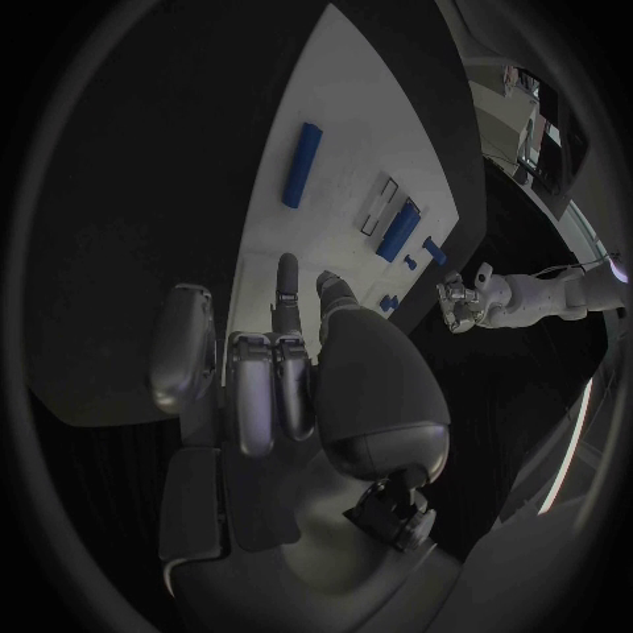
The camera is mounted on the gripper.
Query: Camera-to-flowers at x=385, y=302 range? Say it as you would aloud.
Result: no flowers in this image
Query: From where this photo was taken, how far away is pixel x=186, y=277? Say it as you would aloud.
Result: thirteen centimetres
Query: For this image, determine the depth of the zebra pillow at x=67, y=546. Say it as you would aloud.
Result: no zebra pillow in view
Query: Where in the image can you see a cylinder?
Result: x=400, y=227
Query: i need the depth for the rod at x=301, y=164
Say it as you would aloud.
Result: eleven centimetres
